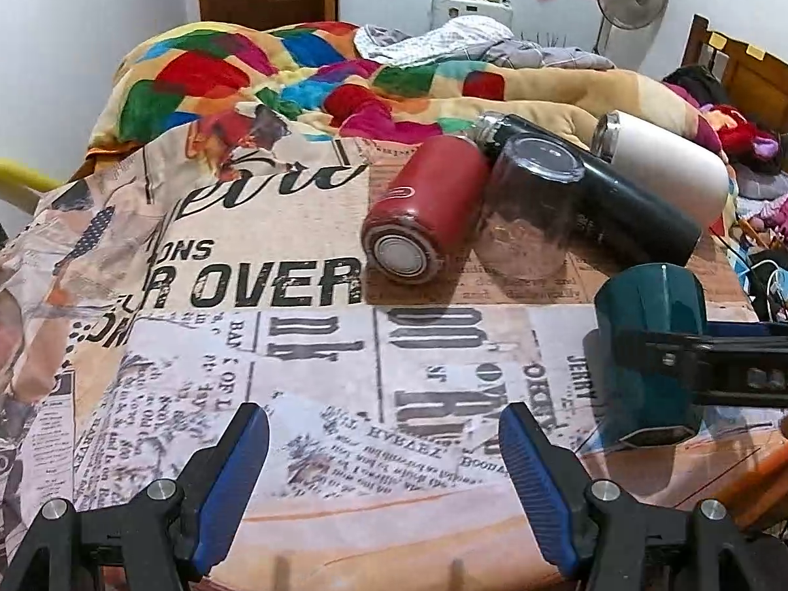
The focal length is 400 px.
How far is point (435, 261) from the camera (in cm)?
23.1
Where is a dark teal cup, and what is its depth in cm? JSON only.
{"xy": [650, 409], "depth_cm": 16.1}
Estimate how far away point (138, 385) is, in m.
0.214
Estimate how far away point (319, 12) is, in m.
2.066
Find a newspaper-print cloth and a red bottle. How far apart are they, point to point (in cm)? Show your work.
Newspaper-print cloth: pixel (163, 294), depth ≈ 26.1 cm
Red bottle: pixel (425, 214), depth ≈ 22.2 cm
Gap in the image plane ≈ 18.8 cm
Depth gap = 26.1 − 22.2 = 3.9 cm
Straight-line distance = √(gap in the image plane² + depth gap²) = √(18.8² + 3.9²) = 19.2 cm
